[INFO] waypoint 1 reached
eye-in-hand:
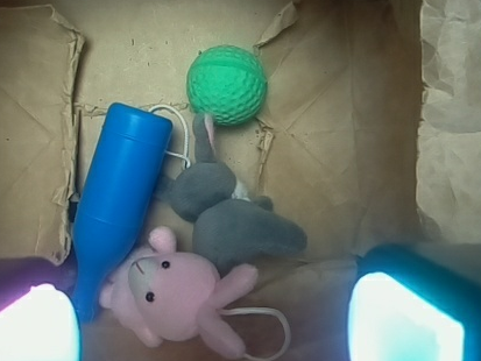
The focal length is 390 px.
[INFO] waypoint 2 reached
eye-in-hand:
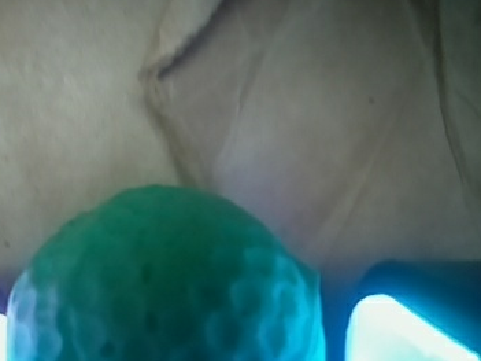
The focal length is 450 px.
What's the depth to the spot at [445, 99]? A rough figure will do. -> 94 millimetres.
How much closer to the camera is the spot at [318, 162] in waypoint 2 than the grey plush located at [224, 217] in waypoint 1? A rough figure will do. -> 93 millimetres.
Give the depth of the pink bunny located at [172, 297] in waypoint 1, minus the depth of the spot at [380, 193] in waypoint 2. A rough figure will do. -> 77 millimetres.
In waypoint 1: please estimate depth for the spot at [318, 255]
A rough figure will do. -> 228 millimetres.
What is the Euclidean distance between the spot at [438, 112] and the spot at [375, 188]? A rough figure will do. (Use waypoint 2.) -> 21 millimetres.
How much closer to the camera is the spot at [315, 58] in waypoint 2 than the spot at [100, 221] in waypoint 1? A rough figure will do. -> 90 millimetres.
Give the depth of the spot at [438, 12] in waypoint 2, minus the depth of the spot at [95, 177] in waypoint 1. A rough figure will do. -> -88 millimetres.
